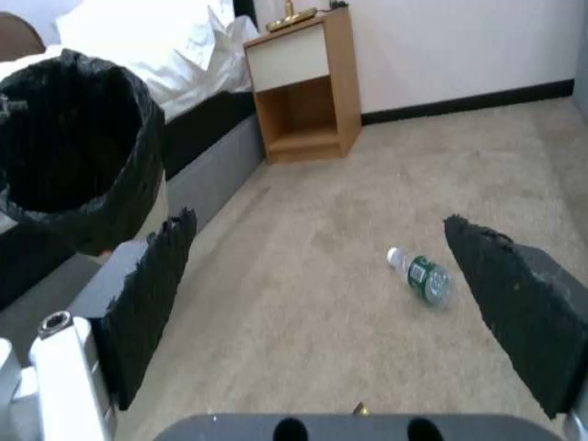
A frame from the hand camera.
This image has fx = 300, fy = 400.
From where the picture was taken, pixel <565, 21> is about 1.11 metres away.
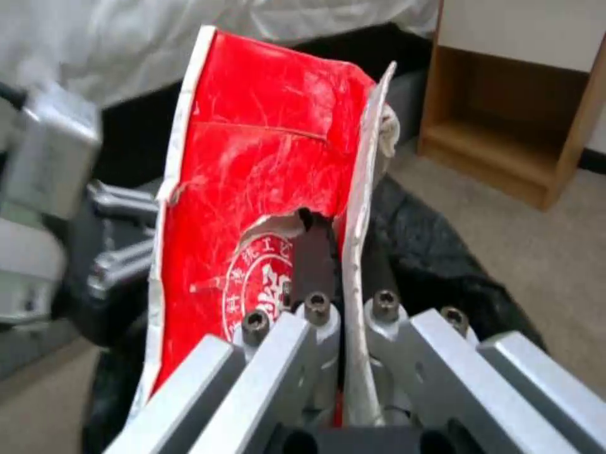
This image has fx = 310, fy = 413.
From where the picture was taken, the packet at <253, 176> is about 0.13 metres away.
